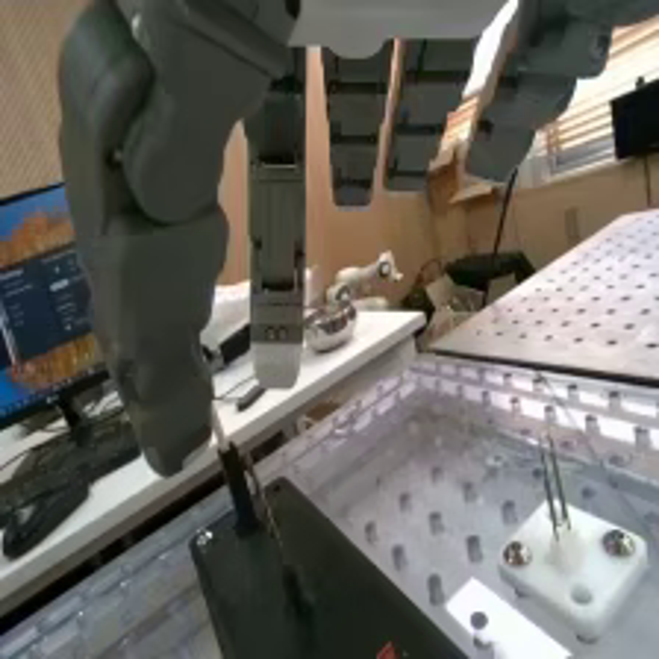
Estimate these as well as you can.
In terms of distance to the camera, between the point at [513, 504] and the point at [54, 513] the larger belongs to the point at [54, 513].
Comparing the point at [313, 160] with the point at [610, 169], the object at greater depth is the point at [313, 160].
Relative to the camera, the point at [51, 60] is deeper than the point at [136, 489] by 66.5 inches.
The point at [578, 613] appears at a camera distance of 5.3 inches.
